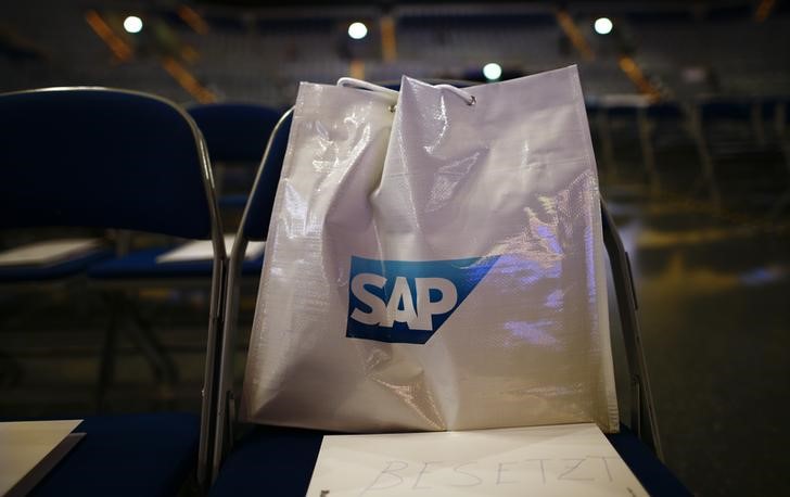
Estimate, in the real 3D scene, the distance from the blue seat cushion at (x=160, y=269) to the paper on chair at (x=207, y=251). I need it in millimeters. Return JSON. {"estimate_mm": 151}
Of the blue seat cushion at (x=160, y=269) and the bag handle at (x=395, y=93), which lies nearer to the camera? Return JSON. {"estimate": "bag handle"}
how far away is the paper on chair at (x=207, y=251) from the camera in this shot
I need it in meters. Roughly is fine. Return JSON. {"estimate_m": 1.35}
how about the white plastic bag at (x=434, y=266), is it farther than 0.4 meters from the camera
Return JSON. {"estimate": true}
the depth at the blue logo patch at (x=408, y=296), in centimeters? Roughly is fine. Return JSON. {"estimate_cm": 67}
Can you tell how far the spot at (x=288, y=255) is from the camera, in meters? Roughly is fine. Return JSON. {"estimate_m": 0.70}
